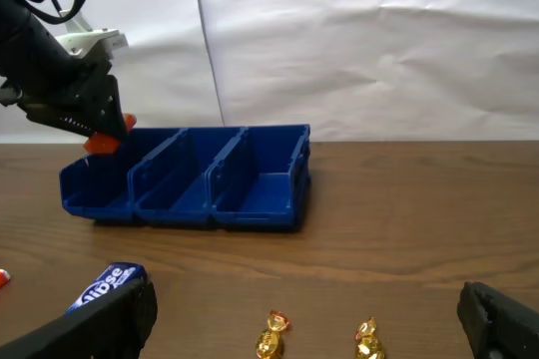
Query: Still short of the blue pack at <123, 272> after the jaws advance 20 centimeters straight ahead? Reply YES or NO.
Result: NO
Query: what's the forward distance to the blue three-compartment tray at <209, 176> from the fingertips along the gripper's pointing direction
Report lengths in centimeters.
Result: Along the gripper's pointing direction, the blue three-compartment tray at <209, 176> lies ahead of the fingertips by 25.1 centimeters.
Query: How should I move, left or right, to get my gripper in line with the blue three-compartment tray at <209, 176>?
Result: To center on the blue three-compartment tray at <209, 176>, the arm must translate left.
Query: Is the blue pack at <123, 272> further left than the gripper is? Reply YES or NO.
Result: YES
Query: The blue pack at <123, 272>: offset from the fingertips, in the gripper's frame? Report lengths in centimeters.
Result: The fingertips will meet the blue pack at <123, 272> after a gripper-frame move of 18.5 centimeters to the left, 15.3 centimeters down and 16.0 centimeters forward.
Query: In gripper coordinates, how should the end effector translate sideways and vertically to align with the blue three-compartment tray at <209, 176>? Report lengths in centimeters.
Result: To line the gripper up with the blue three-compartment tray at <209, 176> in its own frame, it should move 11.9 centimeters to the left and 9.3 centimeters down.
